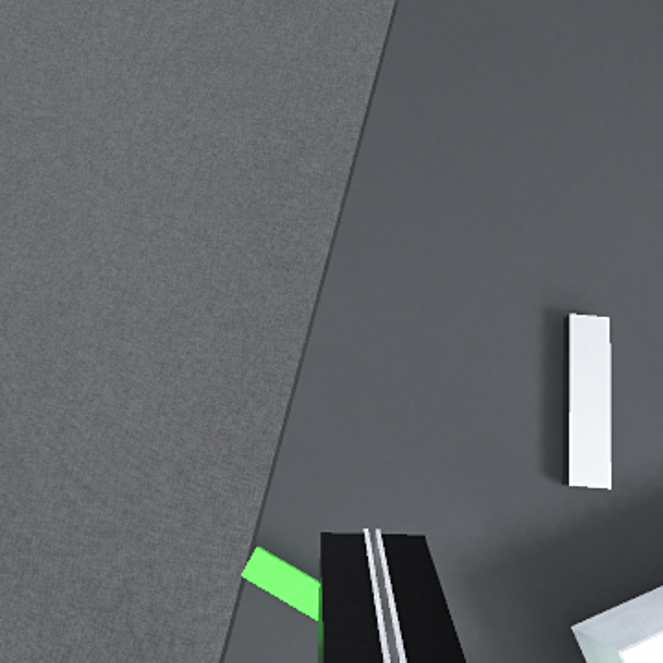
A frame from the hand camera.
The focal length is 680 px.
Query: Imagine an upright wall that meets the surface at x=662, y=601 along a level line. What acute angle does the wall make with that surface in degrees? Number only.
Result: 0
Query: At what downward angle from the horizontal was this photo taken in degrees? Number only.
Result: 77
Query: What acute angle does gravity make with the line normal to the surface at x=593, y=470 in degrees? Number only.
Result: 0
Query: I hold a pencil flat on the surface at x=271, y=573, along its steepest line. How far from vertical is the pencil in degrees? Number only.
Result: 90
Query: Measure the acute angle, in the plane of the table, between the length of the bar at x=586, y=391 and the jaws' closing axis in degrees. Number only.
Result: 86
